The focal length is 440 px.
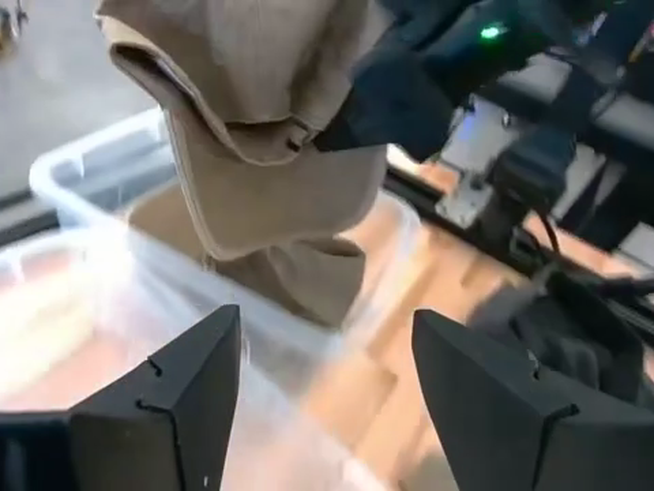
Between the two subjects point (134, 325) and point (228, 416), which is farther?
point (134, 325)

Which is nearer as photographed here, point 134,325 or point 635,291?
point 134,325

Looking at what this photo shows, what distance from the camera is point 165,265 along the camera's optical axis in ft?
1.021

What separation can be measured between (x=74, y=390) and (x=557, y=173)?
0.544 m

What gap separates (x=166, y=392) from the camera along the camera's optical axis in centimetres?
6.2

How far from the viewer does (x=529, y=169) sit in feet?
1.779

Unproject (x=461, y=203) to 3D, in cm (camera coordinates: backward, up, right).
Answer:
(-65.4, 6.0, 19.2)

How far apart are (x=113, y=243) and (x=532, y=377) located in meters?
0.311

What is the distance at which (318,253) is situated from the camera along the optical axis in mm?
377

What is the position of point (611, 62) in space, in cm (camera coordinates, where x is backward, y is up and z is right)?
(-47.2, 18.7, 28.9)

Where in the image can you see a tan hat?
(260, 123)

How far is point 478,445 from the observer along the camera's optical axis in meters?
0.079

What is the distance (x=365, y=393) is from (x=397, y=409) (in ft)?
0.103

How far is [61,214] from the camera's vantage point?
13.23 inches

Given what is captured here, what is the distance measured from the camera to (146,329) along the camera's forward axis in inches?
14.81

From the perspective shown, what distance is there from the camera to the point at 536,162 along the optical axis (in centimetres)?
53.6

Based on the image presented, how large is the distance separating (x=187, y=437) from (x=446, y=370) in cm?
5.2
